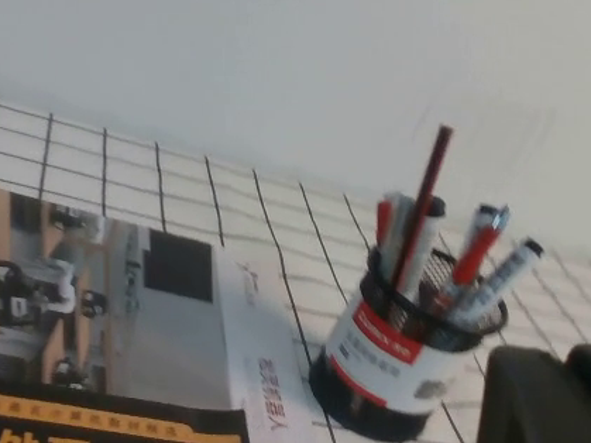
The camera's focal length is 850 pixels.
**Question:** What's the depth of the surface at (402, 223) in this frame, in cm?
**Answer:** about 49.6 centimetres

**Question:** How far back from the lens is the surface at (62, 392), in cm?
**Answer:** about 41.4 centimetres

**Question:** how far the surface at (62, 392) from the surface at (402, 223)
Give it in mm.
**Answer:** about 211 millimetres

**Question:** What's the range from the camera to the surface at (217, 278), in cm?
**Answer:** about 61.6 centimetres

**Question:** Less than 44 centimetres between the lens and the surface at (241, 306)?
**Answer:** no

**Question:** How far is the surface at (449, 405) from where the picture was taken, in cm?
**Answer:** about 60.2 centimetres

